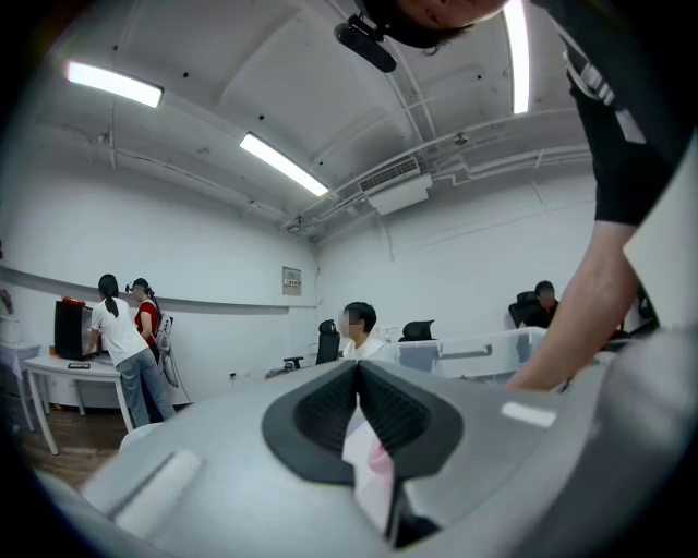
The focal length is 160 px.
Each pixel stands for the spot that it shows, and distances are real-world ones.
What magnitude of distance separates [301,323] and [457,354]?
3.12 m

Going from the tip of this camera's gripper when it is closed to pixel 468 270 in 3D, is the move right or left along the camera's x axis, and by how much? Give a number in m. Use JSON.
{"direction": "right", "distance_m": 1.643}

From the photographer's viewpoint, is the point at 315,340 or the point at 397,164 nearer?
the point at 397,164

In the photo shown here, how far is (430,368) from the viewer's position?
0.44m

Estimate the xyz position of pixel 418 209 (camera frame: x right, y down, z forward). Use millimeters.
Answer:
(1112, -1201, 2641)

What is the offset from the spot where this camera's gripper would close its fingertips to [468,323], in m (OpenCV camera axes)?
(1.599, 0.581, 1.898)

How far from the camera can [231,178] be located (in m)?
1.89

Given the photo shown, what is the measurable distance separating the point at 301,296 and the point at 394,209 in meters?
2.40

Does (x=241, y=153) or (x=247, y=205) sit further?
(x=247, y=205)

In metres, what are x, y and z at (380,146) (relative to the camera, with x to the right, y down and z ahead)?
(0.373, -1.927, 2.004)

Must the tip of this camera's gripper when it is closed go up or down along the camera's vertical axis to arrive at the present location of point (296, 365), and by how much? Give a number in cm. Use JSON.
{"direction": "down", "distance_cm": 99.4}

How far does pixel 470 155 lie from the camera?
1890 millimetres

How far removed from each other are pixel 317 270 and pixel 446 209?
9.361ft

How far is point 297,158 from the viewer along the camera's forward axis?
1962mm

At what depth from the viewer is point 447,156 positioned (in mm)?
1854

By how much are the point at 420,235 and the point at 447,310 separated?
1257 millimetres

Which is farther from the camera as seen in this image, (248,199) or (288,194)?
(288,194)

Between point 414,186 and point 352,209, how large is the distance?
1.31m

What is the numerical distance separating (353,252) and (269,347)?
233.2 cm

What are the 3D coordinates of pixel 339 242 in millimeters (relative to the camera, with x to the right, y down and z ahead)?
(-315, -771, 3456)

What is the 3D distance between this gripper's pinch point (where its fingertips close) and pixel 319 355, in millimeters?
1956

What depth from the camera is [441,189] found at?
244.7cm

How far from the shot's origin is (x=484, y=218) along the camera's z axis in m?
2.03

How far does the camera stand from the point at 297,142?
177.6cm

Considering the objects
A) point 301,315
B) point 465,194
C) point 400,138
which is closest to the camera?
point 400,138

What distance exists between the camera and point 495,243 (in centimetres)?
192.1

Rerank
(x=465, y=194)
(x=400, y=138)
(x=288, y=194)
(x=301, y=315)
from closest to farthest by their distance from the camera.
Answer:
(x=400, y=138), (x=465, y=194), (x=288, y=194), (x=301, y=315)
